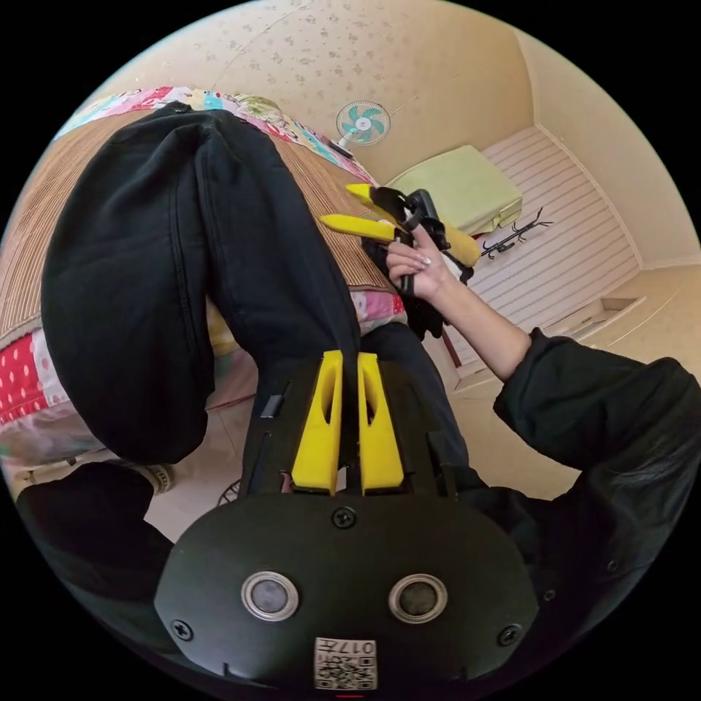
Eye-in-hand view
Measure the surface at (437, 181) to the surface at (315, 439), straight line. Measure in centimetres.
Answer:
214.4
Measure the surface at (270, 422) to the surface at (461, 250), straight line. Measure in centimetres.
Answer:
69.8
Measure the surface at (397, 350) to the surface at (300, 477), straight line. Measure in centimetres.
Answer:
34.8
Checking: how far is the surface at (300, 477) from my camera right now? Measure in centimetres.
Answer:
6.1
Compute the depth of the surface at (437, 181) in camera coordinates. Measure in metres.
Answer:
1.317
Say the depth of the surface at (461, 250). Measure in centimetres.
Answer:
54.2
